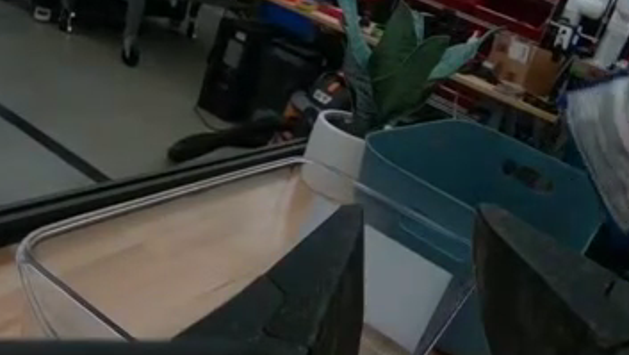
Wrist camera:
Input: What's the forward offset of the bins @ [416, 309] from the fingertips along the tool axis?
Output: 24.0 centimeters more.
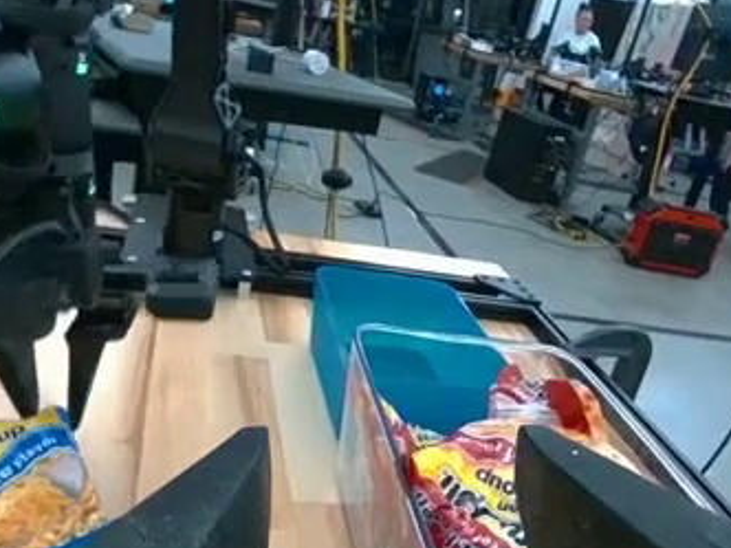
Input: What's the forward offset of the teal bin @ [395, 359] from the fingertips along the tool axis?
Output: 33.5 centimeters more.
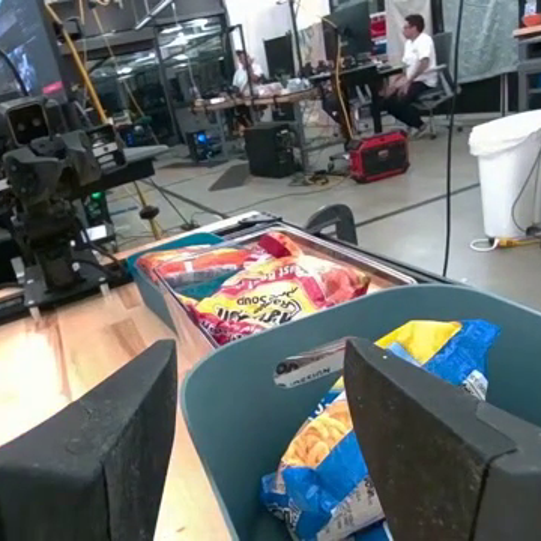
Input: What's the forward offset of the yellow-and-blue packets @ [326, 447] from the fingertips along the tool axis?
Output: 7.4 centimeters more.
